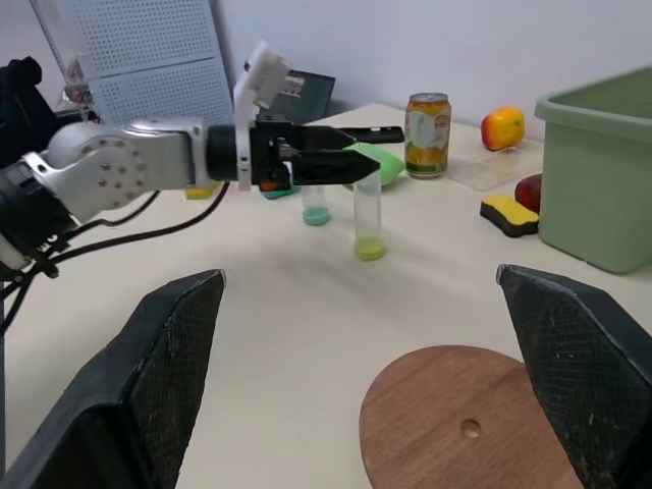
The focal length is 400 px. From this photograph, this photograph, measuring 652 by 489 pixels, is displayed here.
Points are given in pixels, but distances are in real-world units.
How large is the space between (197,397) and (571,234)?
0.421m

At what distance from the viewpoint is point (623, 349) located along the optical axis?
62mm

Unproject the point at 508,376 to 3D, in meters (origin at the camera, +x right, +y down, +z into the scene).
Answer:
(0.133, 0.094, 0.282)

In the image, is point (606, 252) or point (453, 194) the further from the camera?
point (453, 194)

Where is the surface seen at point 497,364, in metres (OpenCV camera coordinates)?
(0.129, 0.088, 0.291)

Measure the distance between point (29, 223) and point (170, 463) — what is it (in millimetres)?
283

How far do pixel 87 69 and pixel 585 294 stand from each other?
140.8 cm

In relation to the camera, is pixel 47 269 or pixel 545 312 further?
pixel 47 269

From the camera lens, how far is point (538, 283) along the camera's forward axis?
3.36 inches

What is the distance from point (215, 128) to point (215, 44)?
1153 mm

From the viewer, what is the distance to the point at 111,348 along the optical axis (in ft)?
0.212

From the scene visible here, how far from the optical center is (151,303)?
0.076 metres

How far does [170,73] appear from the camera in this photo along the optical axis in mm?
1272

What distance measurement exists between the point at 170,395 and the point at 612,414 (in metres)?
0.073

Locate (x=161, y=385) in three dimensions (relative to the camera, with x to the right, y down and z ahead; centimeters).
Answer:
(-2.6, 2.4, 6.6)

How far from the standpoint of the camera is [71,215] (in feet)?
0.974

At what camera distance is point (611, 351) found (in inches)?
2.50

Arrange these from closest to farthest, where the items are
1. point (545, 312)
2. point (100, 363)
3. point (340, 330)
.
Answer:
1. point (100, 363)
2. point (545, 312)
3. point (340, 330)

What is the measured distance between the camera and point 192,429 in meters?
0.079

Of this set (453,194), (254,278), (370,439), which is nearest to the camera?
(370,439)

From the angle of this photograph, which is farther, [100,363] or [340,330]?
[340,330]

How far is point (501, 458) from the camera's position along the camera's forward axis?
23.6cm

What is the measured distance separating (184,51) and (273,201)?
3.125ft
